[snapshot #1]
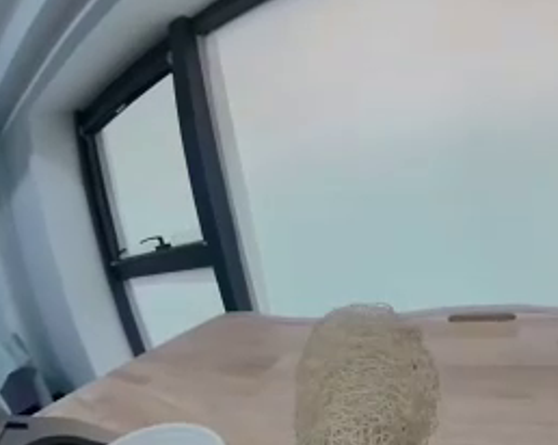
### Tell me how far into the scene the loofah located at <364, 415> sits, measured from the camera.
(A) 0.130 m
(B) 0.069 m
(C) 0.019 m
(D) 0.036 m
B

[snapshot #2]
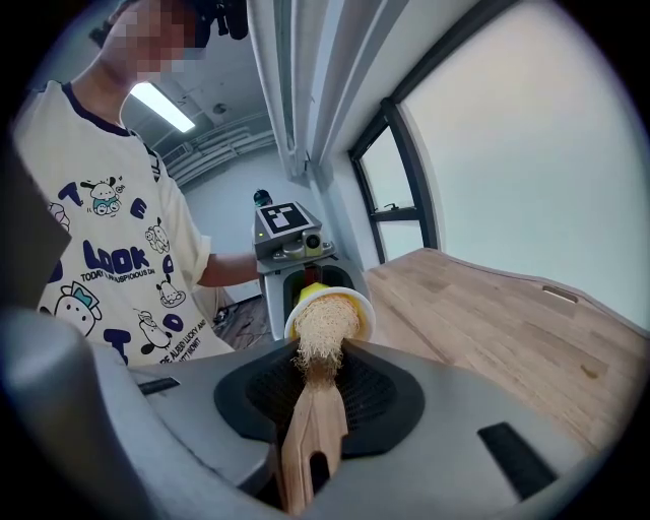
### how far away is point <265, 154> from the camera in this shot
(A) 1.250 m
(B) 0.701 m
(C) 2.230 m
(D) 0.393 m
C

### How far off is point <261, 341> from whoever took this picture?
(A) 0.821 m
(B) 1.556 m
B

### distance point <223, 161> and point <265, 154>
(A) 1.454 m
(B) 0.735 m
B

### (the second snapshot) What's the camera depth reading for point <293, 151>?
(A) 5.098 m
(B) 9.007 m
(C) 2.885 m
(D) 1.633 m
D

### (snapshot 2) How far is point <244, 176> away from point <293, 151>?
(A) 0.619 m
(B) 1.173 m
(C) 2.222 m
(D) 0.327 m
B

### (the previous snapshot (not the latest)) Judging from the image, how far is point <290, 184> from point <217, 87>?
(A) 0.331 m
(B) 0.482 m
B

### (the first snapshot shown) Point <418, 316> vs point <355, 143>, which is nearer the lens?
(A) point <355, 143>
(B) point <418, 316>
B

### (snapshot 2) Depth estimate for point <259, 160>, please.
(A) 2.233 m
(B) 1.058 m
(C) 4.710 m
A

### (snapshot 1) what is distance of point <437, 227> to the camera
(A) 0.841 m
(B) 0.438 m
A

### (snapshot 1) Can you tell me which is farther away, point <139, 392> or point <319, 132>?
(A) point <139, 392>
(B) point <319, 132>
B

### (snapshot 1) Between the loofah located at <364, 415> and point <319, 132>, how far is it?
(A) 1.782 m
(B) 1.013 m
B

